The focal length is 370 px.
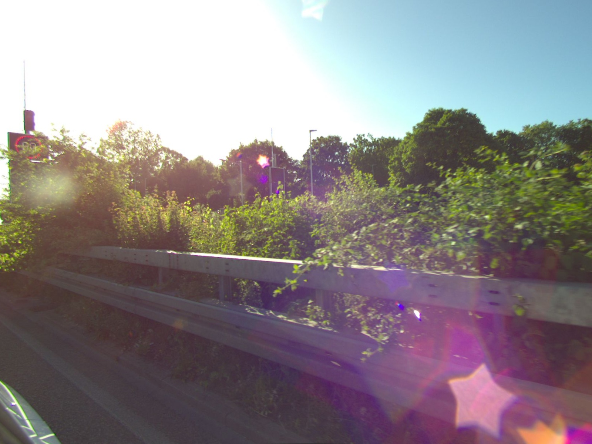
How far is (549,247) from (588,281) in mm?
224

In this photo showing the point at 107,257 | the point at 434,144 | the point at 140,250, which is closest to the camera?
the point at 140,250

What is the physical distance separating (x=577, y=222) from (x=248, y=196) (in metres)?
70.1

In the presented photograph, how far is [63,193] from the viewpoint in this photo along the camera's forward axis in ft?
25.0

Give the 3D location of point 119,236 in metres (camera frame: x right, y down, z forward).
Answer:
(-2.51, 0.20, 5.36)

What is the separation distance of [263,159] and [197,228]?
64882mm

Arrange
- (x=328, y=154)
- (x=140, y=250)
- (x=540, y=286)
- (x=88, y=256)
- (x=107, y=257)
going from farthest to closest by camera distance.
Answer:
(x=328, y=154) → (x=88, y=256) → (x=107, y=257) → (x=140, y=250) → (x=540, y=286)

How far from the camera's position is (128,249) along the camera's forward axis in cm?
522

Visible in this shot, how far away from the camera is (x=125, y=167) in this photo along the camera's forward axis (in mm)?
8634

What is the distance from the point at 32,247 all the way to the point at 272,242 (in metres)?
5.73

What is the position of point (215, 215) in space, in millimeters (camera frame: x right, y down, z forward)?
(-1324, -101, 6109)

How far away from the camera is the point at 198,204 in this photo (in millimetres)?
6952

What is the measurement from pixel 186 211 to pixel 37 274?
3219 mm

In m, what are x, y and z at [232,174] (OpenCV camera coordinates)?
(-12.16, -8.84, 71.34)

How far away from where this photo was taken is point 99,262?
6343mm

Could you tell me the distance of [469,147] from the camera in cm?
4056

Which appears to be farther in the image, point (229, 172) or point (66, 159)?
point (229, 172)

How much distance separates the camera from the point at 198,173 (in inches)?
3077

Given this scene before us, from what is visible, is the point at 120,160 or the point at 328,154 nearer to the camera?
the point at 120,160

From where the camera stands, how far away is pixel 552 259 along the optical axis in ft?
6.09

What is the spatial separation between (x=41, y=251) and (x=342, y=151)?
224 ft

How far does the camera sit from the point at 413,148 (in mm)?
41858

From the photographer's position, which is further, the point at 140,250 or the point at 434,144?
the point at 434,144
